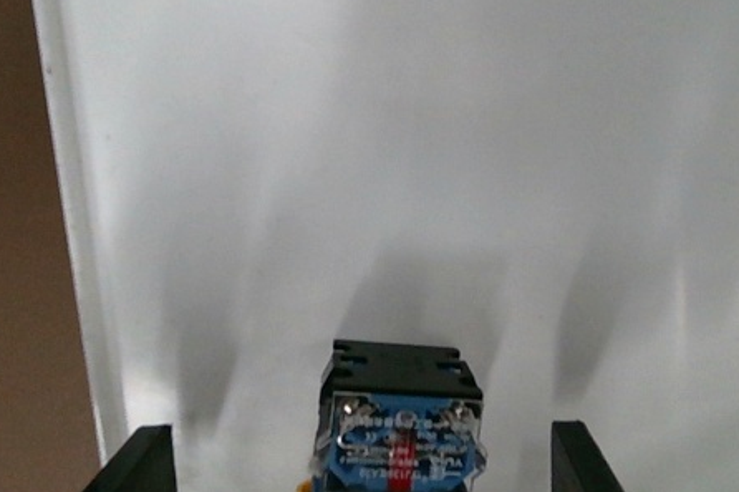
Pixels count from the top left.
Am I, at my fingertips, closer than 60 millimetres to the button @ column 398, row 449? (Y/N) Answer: Y.
